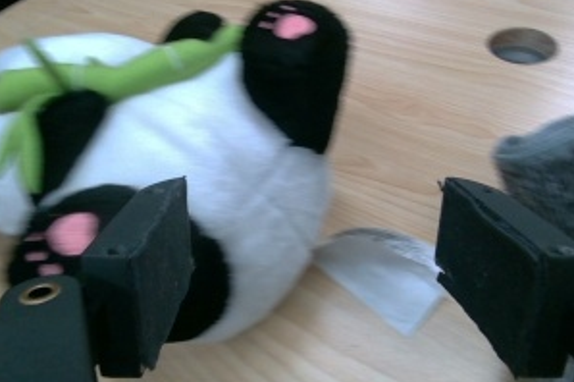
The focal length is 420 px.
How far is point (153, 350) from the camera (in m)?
0.073
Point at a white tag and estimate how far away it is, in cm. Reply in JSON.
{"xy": [384, 272], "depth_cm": 22.4}
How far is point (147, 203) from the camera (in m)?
0.085
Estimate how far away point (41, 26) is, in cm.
47.4
